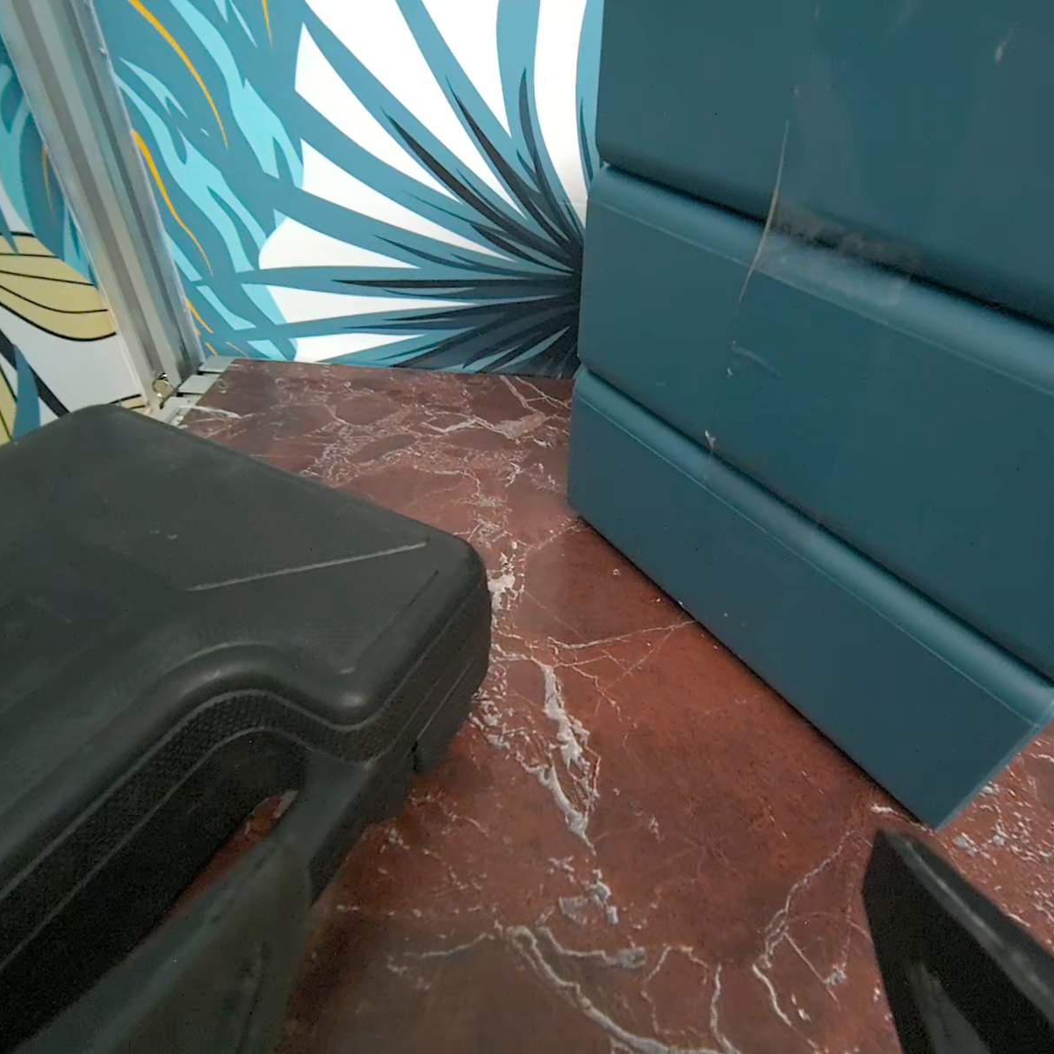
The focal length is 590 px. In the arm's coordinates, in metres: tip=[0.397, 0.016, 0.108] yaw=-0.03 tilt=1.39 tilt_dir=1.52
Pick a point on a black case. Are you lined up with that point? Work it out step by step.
Black case: at (120, 634)
Where the gripper would land if lowered straight down: (545, 1046)
Gap right in the image: about -0.120 m
Gap up in the image: about 0.062 m
Image right, in the arm's axes = (cos(yaw), sin(yaw)) = (cos(-0.03), sin(-0.03)) = (1.000, -0.030)
Image up, in the arm's axes = (-sin(yaw), cos(yaw)) = (0.030, 1.000)
Move = gap right * image right + gap up * image up = -0.120 * (1.000, -0.030) + 0.062 * (0.030, 1.000) = (-0.118, 0.066) m
Goal = tip + move = (0.397, 0.016) + (-0.118, 0.066) = (0.279, 0.082) m
Distance to move = sqrt((-0.118)^2 + 0.066^2) = 0.135 m
Lined up (within 0.02 m)? 0.135 >= 0.02, so no
